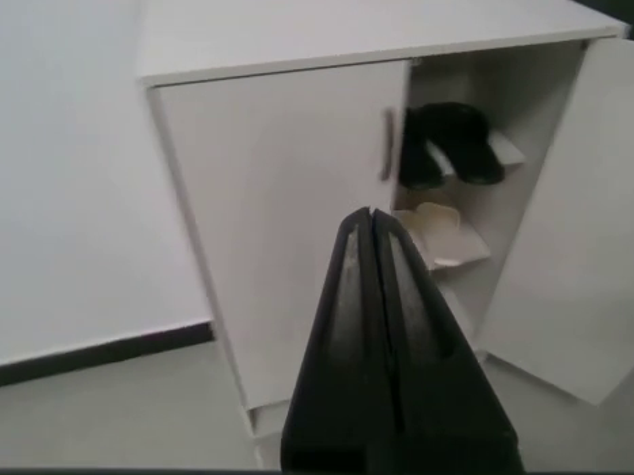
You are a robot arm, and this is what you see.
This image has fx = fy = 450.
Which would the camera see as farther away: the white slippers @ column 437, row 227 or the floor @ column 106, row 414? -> floor
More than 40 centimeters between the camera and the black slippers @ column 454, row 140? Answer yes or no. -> yes
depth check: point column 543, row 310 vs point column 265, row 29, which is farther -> point column 543, row 310
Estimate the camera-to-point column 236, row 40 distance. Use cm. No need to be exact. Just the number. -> 46
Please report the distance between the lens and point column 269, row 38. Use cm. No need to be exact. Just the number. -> 46
